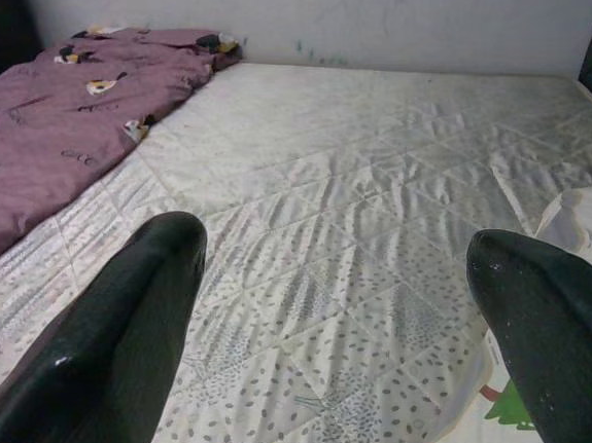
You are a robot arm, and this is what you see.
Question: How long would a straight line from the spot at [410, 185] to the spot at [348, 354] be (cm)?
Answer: 38.8

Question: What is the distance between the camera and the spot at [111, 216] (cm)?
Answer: 72.6

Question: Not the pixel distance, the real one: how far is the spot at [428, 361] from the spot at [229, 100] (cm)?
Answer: 87.4

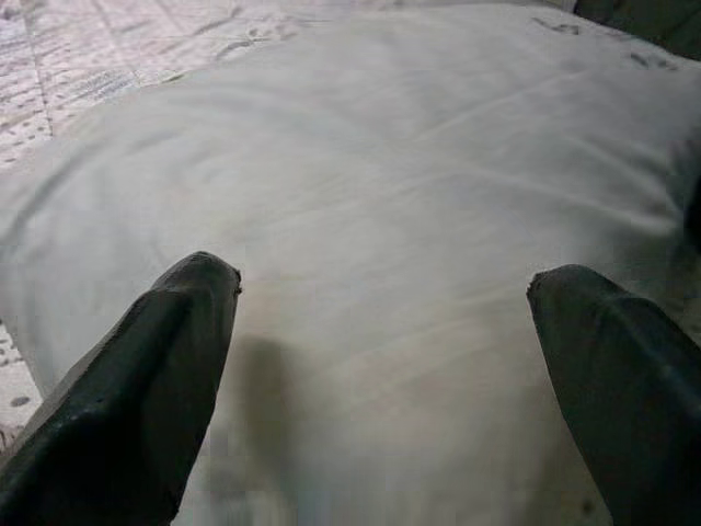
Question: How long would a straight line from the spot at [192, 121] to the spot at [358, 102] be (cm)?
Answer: 7.5

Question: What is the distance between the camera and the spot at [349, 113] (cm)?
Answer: 19.5

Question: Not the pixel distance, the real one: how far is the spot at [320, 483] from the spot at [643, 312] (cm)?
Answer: 7.5

